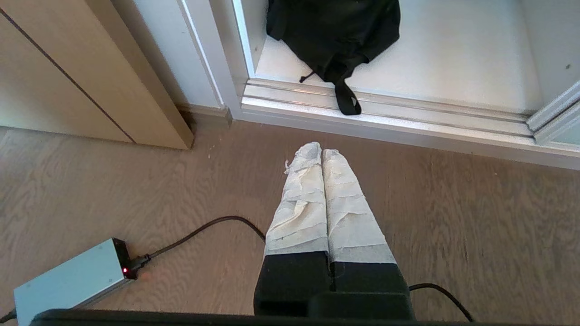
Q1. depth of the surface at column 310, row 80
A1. 84 centimetres.

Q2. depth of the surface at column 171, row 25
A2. 56 centimetres.

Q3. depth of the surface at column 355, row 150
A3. 82 centimetres.

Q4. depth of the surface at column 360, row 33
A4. 82 centimetres.

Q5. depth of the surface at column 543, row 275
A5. 68 centimetres.

